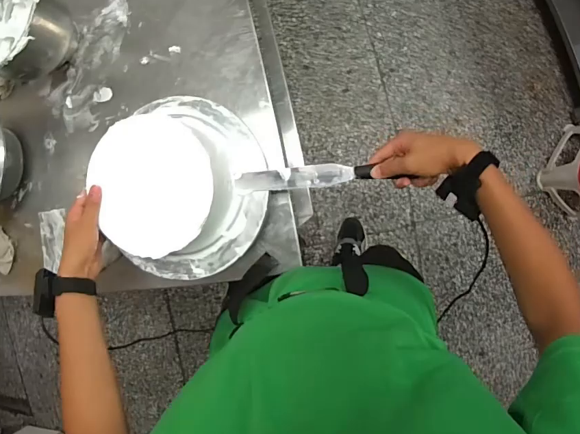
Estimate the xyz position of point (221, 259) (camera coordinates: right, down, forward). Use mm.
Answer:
(-104, 66, 638)

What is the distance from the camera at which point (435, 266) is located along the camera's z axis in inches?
55.87

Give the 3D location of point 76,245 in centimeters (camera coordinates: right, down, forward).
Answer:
(-29.2, 4.6, 52.8)

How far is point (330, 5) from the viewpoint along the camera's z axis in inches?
55.03

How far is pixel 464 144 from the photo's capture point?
1.608 feet

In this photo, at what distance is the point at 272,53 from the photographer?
4.103 feet

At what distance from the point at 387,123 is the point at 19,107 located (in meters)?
1.135

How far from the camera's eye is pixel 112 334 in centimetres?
156.4

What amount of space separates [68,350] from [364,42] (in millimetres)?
1340

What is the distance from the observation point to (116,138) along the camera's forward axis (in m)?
0.543

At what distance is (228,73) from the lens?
2.392ft

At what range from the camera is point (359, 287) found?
52.2cm

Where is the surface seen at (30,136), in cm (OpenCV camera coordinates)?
(-56.8, -16.9, 78.9)

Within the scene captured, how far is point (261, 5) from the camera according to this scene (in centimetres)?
123.3
